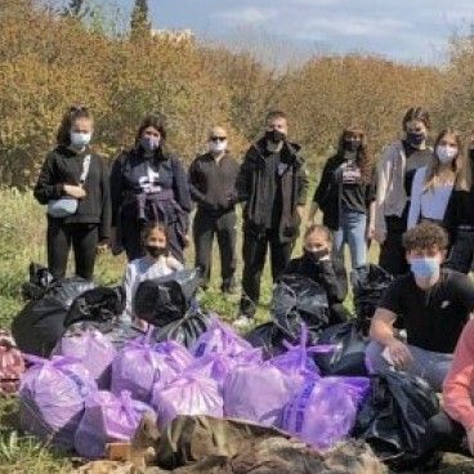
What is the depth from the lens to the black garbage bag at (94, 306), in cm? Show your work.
Edges: (68, 308), (125, 305)
Physical span across the line of sight ≈ 36.6 cm
Apparent span = √((125 - 68)² + (308 - 305)²) = 57 px
Focal length ≈ 970 px
Distance = focal length × physical span / apparent span = 970 × 36.6 / 57 = 622.8 cm
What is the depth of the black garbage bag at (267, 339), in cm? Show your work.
Edges: (254, 326), (286, 350)
Physical span across the line of sight ≈ 26.0 cm
Apparent span = √((286 - 254)² + (350 - 326)²) = 40 px
Distance = focal length × physical span / apparent span = 970 × 26.0 / 40 = 630.5 cm
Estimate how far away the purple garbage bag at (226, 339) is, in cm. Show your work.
Edges: (190, 349), (255, 349)
Physical span across the line of sight ≈ 38.1 cm
Apparent span = 255 - 190 = 65 px
Distance = focal length × physical span / apparent span = 970 × 38.1 / 65 = 568.6 cm
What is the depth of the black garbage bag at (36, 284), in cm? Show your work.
Edges: (32, 261), (32, 301)
Physical span across the line of sight ≈ 27.5 cm
Apparent span = 301 - 261 = 40 px
Distance = focal length × physical span / apparent span = 970 × 27.5 / 40 = 666.9 cm
